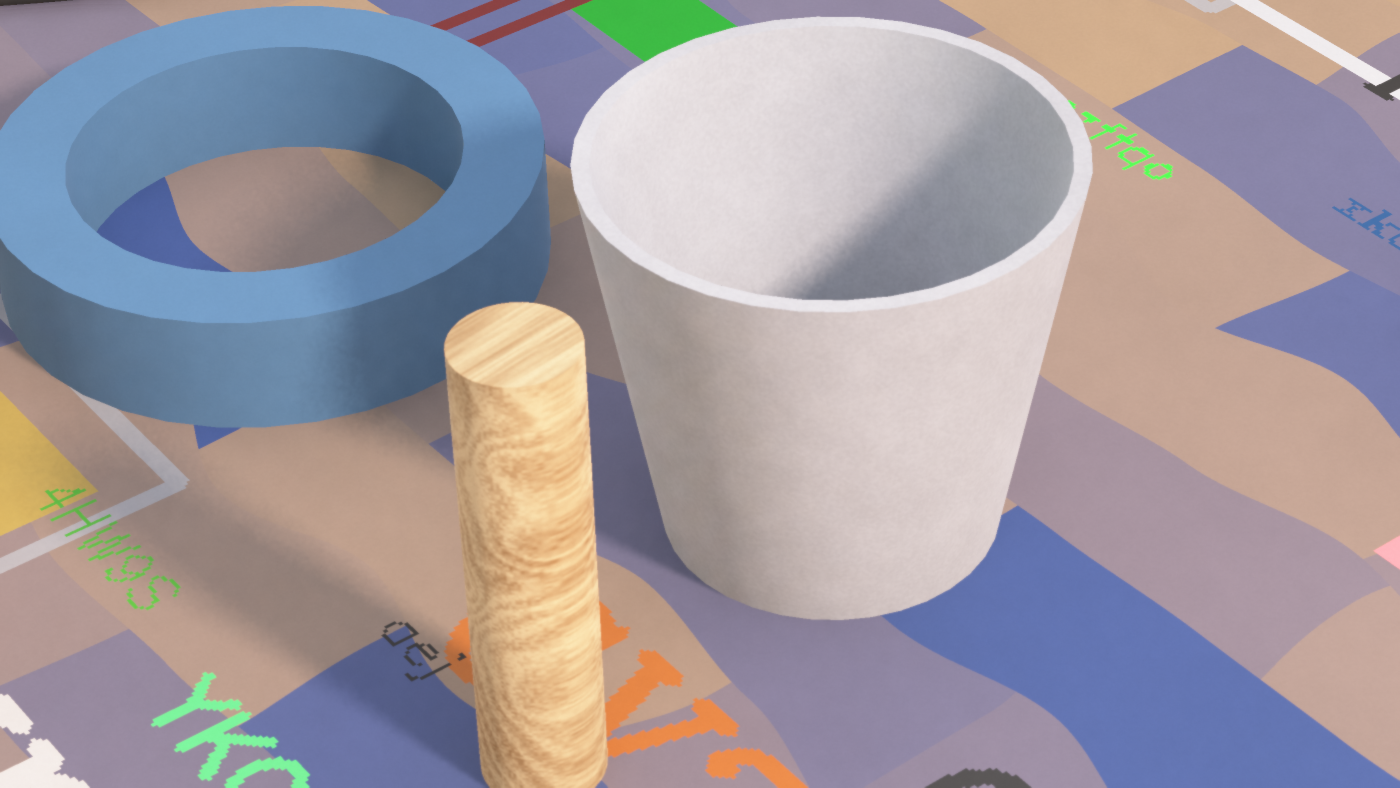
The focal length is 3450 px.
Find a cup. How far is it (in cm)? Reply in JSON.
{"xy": [831, 202], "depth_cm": 61.0}
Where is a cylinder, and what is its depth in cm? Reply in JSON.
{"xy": [528, 544], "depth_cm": 51.9}
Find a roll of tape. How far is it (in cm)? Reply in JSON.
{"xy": [280, 318], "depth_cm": 61.8}
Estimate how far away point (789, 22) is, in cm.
59.6
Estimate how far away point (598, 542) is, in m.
0.604
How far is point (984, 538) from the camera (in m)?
0.593
